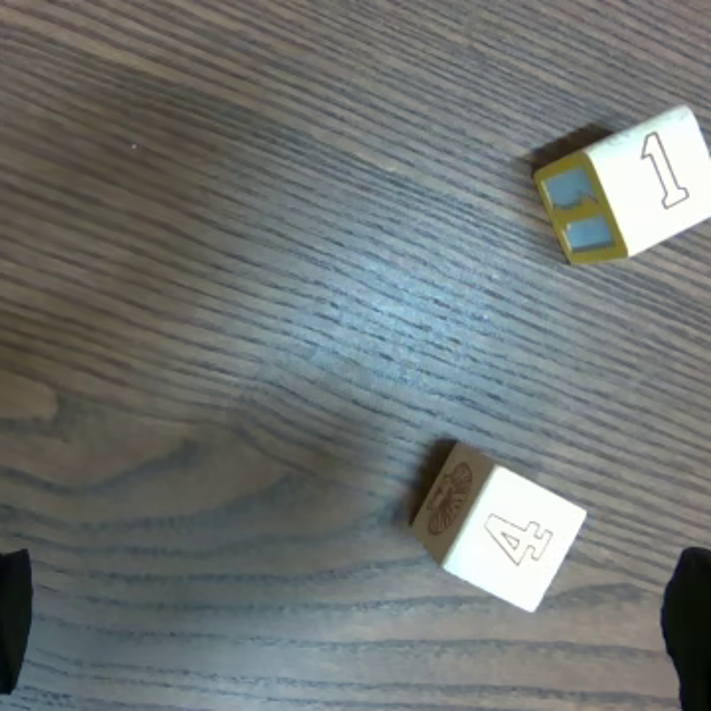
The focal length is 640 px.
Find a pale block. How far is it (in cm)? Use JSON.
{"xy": [498, 526], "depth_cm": 16.3}
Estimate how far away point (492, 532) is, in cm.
16.3
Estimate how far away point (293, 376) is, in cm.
18.3
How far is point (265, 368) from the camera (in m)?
0.182
